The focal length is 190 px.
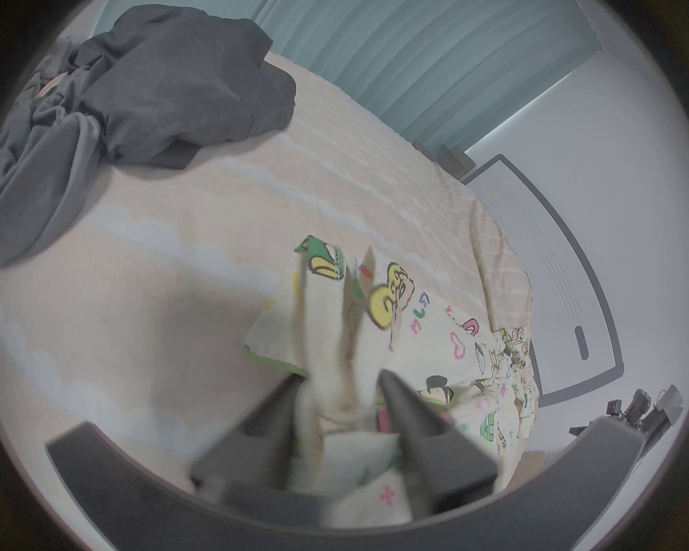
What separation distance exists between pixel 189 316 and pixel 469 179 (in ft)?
5.34

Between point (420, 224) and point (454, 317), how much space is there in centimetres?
15.7

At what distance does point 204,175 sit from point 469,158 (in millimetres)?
1703

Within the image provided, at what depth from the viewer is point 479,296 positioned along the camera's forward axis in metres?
0.31

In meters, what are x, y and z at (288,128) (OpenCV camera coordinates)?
(-0.064, -0.170, 0.176)

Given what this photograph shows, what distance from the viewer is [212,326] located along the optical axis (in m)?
0.07

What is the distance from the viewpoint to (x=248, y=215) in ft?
0.33

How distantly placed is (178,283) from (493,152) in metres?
1.78

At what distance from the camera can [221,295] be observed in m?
0.07

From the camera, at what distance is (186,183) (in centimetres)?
8.2

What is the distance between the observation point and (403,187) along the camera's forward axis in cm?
31.0

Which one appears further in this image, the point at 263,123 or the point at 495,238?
the point at 495,238

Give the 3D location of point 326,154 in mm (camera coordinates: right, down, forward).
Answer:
(-20, -142, 195)

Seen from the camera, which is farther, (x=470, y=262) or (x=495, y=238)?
(x=495, y=238)

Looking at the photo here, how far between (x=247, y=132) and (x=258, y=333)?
138 millimetres

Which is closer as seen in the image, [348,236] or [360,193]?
[348,236]

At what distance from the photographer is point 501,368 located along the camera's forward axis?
0.604ft

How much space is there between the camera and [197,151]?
0.09 m

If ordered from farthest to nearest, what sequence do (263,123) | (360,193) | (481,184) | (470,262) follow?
1. (481,184)
2. (470,262)
3. (360,193)
4. (263,123)

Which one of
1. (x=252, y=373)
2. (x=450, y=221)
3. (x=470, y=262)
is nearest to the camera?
(x=252, y=373)

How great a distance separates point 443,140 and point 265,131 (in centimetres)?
169.9

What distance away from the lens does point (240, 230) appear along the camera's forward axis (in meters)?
0.09

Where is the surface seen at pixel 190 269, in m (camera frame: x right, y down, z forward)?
(-0.068, -0.003, 0.069)
